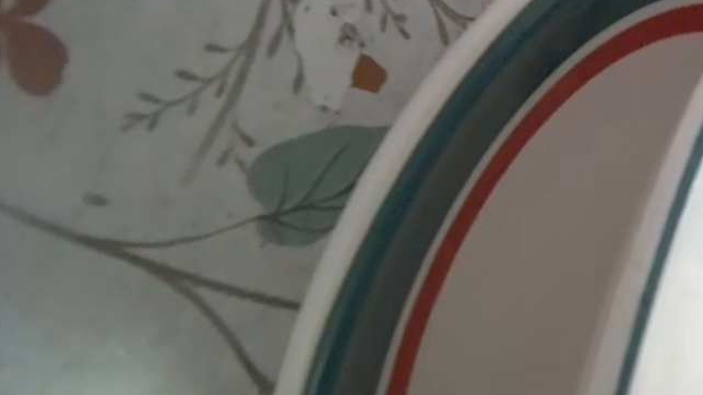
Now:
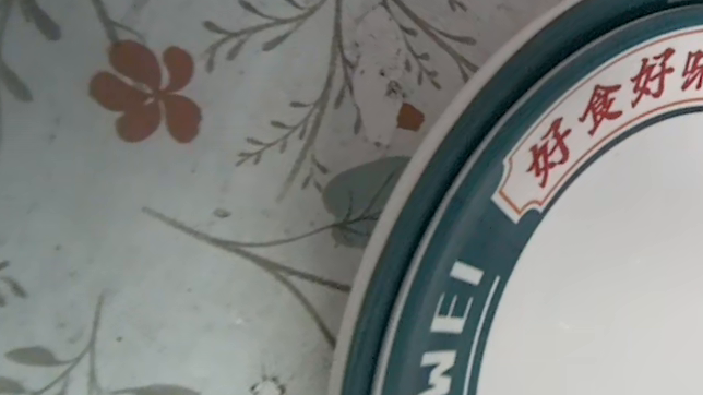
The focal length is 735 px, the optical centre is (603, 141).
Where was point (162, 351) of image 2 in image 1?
out of view
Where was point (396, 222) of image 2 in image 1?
[372, 224]
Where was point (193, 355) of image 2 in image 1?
out of view
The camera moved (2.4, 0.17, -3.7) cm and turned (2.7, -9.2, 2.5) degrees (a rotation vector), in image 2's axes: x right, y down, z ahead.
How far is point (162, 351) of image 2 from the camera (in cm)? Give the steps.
In image 1: out of view, so can't triangulate
Depth by eye ~ 14.3 cm
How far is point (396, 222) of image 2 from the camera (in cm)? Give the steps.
In image 1: (372, 224)
Lens distortion: small
With the camera's turn undone = (372, 224) rotated by (-2.7, 9.2, -2.5) degrees = (500, 263)
Parallax in x = 500 - 396 = 104 px
Pixels from centre = 500 - 603 = -103 px
Depth = (focal length * move right - pixels from centre * move ahead) / parallax = (735 * 2.4 - (-103) * (-3.7)) / 104 = (1764 - 381.1) / 104 = 1382.9 / 104 = 13.3 cm
